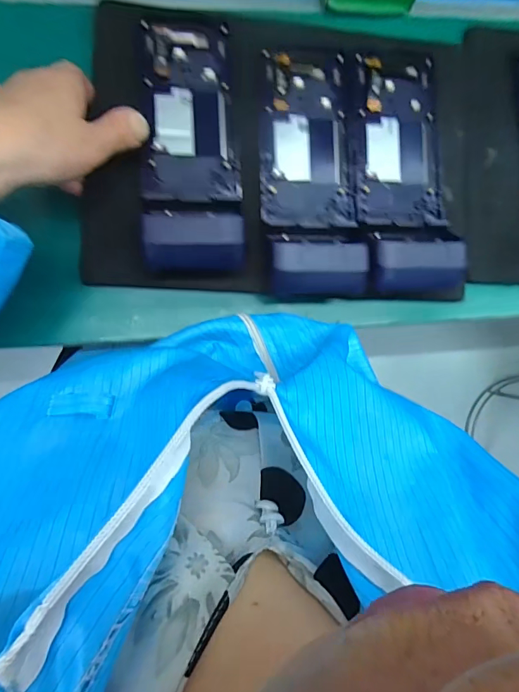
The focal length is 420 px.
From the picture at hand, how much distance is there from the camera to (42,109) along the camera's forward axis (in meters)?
0.264

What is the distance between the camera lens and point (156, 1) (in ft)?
1.180

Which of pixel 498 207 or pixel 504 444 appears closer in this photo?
pixel 498 207

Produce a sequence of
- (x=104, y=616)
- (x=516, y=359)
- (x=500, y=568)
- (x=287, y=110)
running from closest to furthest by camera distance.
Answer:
1. (x=104, y=616)
2. (x=500, y=568)
3. (x=287, y=110)
4. (x=516, y=359)

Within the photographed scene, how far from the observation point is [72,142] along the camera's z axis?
0.278 m

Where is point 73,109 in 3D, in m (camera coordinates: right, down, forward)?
(-0.124, -0.158, 0.280)

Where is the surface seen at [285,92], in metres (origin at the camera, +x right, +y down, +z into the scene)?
(0.022, -0.222, 0.367)

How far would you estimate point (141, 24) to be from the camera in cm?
35.1

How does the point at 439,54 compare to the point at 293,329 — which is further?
the point at 439,54

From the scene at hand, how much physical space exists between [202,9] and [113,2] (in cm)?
7.4

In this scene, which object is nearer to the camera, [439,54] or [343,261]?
[343,261]

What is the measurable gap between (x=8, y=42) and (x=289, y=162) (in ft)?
0.909

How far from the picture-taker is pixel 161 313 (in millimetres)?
376

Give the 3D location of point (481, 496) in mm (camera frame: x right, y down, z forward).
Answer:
(131, 89, 248)

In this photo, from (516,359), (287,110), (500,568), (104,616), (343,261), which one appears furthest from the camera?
(516,359)

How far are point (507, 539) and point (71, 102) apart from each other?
0.376 m

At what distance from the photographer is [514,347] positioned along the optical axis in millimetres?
1268

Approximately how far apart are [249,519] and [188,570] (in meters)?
0.042

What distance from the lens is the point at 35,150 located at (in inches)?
10.20

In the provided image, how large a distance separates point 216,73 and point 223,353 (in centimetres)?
24.1

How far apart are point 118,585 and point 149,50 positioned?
392mm

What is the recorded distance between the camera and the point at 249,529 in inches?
8.19

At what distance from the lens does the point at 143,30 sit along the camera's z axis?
1.156 ft
